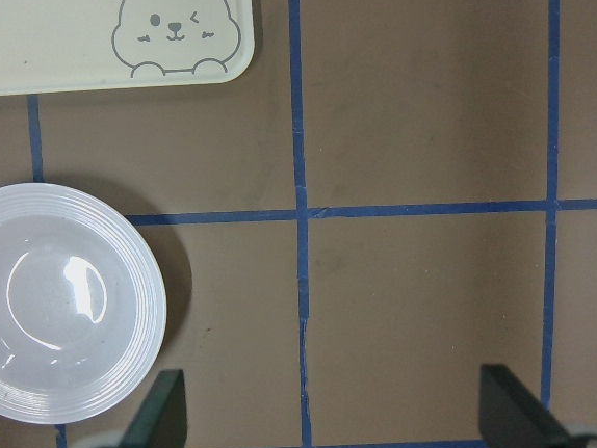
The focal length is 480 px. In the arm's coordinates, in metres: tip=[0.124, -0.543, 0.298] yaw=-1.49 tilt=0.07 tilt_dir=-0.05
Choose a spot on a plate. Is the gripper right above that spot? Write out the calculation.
Plate: at (63, 299)
Going straight down, the gripper lands at: (304, 250)
Error right in the image ≈ -0.232 m
Error up in the image ≈ -0.041 m
Image right, in the arm's axes = (cos(yaw), sin(yaw)) = (cos(-1.49), sin(-1.49)) = (0.081, -0.997)
Image up, in the arm's axes = (-sin(yaw), cos(yaw)) = (0.997, 0.081)
Move = error right · image right + error up · image up = -0.232 · (0.081, -0.997) + (-0.041) · (0.997, 0.081) = (-0.060, 0.228) m
Target = tip + move = (0.124, -0.543) + (-0.060, 0.228) = (0.064, -0.315) m
Distance to move = √((-0.060)² + 0.228²) = 0.236 m
Lined up (within 0.02 m)? 0.236 ≥ 0.02, so no
